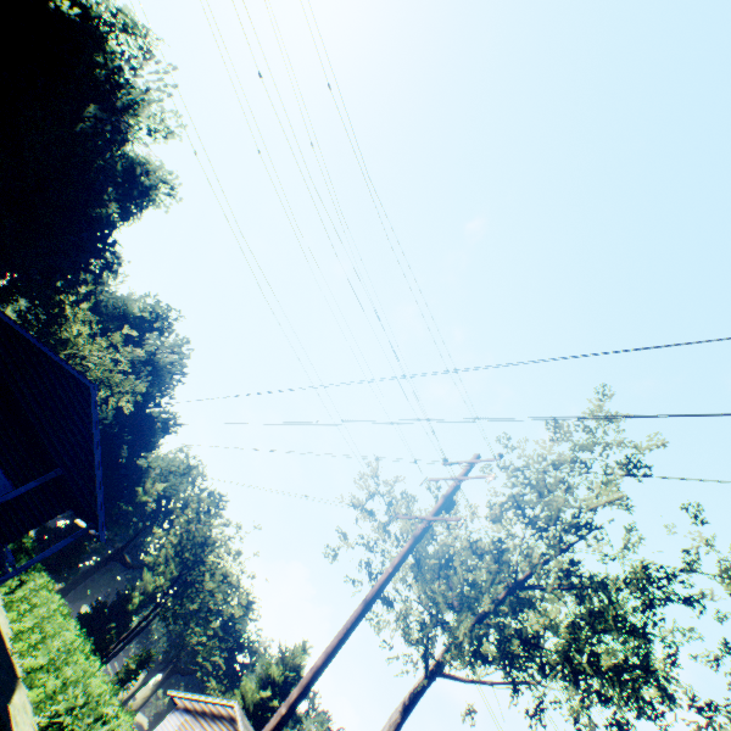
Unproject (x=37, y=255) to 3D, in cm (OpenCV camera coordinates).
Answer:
(-3999, -1338, 4819)

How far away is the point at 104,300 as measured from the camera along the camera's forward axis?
7333 cm

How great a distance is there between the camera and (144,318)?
7207 centimetres

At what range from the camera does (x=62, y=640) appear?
1988 cm

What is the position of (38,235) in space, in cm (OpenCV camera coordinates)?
(-3622, -1433, 4385)

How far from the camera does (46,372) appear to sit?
587 inches

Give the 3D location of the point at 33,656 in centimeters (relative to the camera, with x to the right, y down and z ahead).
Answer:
(-1718, 1509, 2018)

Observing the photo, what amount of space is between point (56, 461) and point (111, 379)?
36.1 metres

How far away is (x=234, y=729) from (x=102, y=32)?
6774cm

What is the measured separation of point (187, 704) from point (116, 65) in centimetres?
6420

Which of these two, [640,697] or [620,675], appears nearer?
[620,675]

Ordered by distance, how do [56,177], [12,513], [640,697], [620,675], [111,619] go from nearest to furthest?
[620,675], [640,697], [12,513], [56,177], [111,619]

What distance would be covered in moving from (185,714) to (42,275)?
47.6 metres

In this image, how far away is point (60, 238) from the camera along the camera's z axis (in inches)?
1846

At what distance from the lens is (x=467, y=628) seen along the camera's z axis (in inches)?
565

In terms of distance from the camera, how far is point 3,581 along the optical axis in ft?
44.0

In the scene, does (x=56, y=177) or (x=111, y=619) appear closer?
(x=56, y=177)

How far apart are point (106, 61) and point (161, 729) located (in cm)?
6031

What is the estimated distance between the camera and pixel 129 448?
198ft

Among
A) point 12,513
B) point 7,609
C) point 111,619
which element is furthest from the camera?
point 111,619

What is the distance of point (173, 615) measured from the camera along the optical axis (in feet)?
182

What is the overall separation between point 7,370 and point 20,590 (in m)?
22.0

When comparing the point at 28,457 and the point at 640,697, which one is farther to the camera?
the point at 28,457
